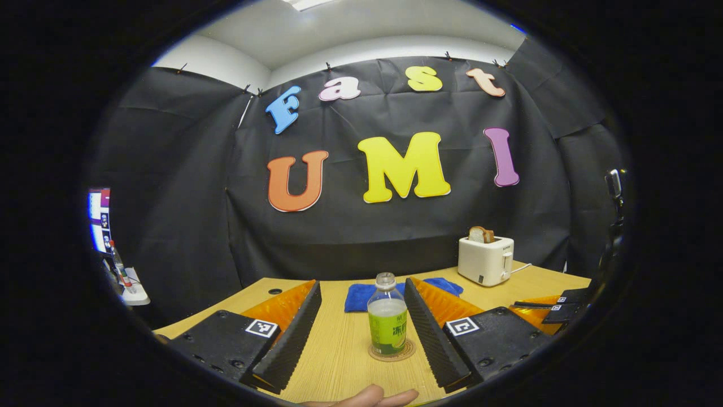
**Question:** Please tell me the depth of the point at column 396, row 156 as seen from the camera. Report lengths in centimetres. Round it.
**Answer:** roughly 62 cm

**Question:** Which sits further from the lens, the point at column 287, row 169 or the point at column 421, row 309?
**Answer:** the point at column 287, row 169

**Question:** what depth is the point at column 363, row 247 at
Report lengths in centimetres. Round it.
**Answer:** roughly 62 cm

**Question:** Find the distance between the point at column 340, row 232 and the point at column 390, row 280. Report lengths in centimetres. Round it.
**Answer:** roughly 43 cm

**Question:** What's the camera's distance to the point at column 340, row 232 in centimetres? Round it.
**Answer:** roughly 63 cm

